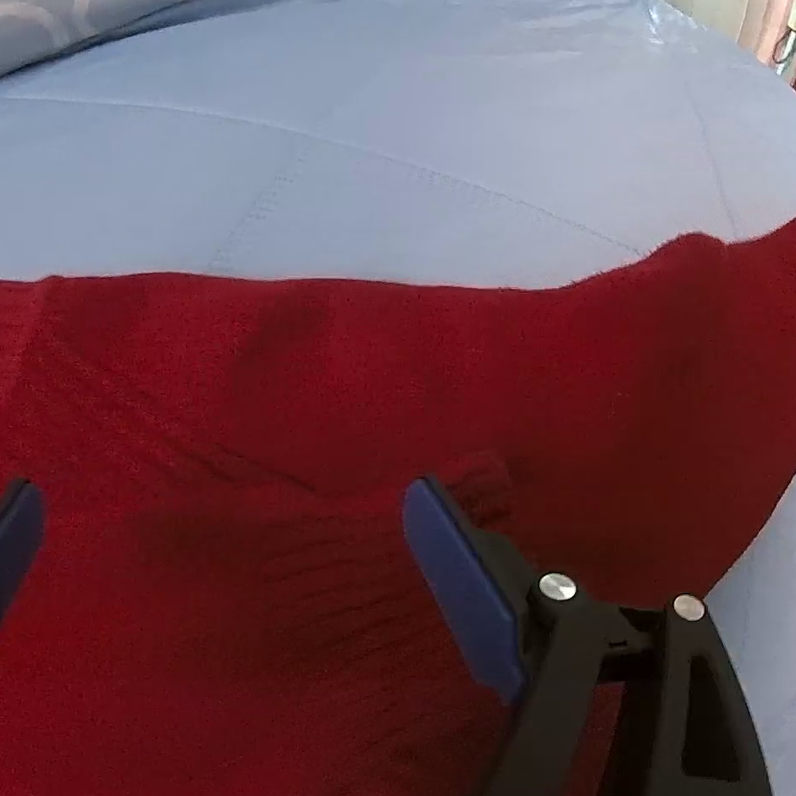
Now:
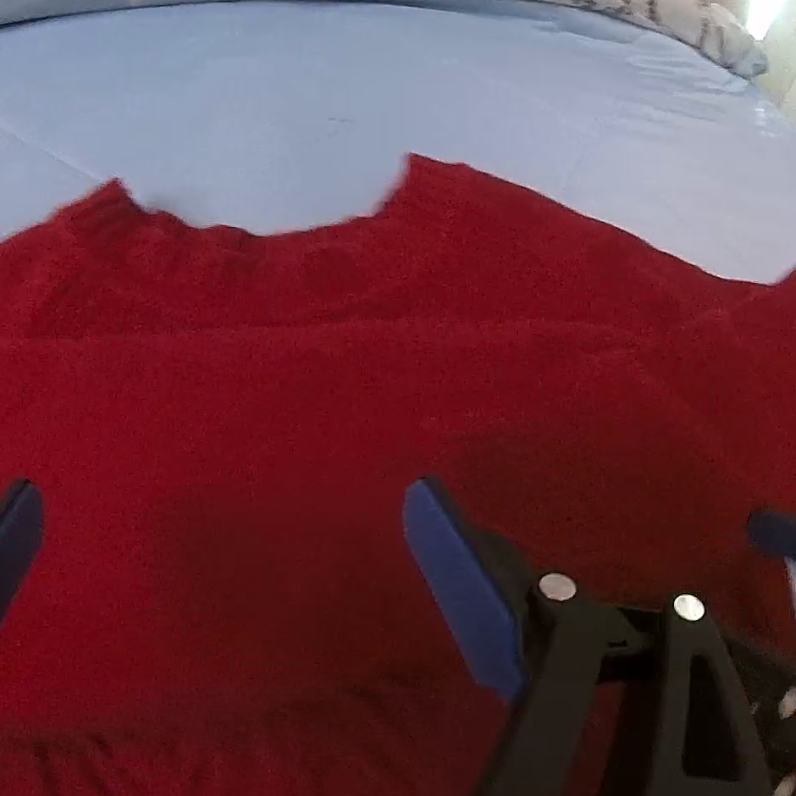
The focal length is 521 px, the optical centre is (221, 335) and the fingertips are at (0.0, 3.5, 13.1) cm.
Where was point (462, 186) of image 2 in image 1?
[35, 314]
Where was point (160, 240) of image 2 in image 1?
out of view
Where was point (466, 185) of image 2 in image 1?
[39, 312]
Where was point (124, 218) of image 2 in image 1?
out of view
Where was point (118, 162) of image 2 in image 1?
out of view
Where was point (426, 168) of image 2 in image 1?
out of view
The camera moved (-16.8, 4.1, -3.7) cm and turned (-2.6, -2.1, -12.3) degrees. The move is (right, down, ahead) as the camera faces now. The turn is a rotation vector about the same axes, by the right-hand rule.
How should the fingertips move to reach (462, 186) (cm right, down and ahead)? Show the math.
Match in image 1: (35, 314)
Lens distortion: too large to triangulate
Depth ≈ 21.7 cm
Right of the camera ≈ 11.2 cm
Down from the camera ≈ -6.9 cm
Offset = (right, down, depth) - fingertips = (11.2, -6.9, 21.7) - (0.0, 3.5, 13.1) = (11.2, -10.4, 8.6) cm
Would closing now pinch that exact spot? no
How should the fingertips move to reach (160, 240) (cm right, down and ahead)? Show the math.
Match in image 1: out of view, so can't triangulate
Depth ≈ 20.6 cm
Right of the camera = (x - centre x) · depth / focal length = (160 - 221) · 20.6 / 521 = -2.4 cm
Down from the camera = (y - centre y) · depth / focal length = (240 - 335) · 20.6 / 521 = -3.8 cm
Offset = (right, down, depth) - fingertips = (-2.4, -3.8, 20.6) - (0.0, 3.5, 13.1) = (-2.4, -7.3, 7.5) cm
Would closing now pinch that exact spot? no
